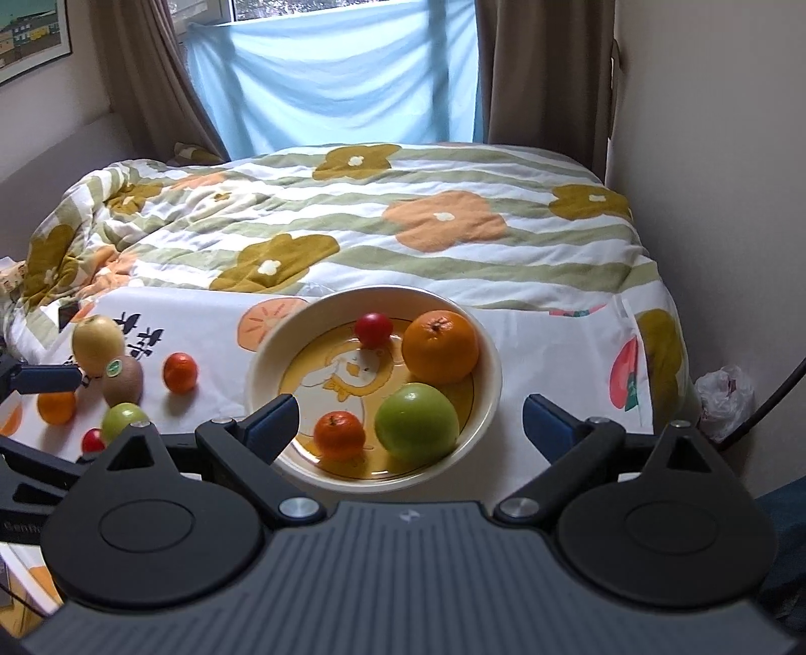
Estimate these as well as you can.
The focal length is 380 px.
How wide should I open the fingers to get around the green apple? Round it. approx. 5 cm
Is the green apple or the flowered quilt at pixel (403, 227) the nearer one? the green apple
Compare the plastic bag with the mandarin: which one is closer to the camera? the mandarin
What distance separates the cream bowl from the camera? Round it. approx. 30 cm
